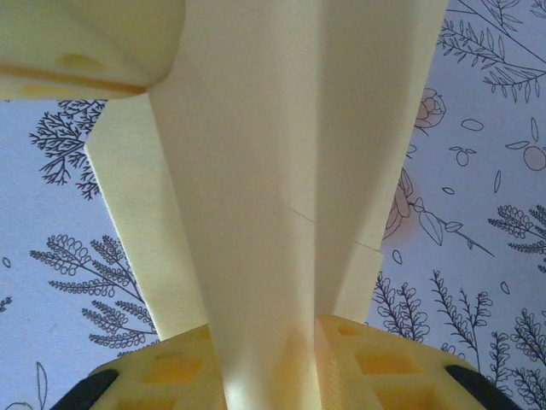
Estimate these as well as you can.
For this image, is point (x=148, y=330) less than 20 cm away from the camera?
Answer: yes
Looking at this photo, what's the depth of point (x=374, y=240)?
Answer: Somewhere near 10.5 cm.
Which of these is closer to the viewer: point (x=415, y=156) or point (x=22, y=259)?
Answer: Point (x=22, y=259) is the nearer one.
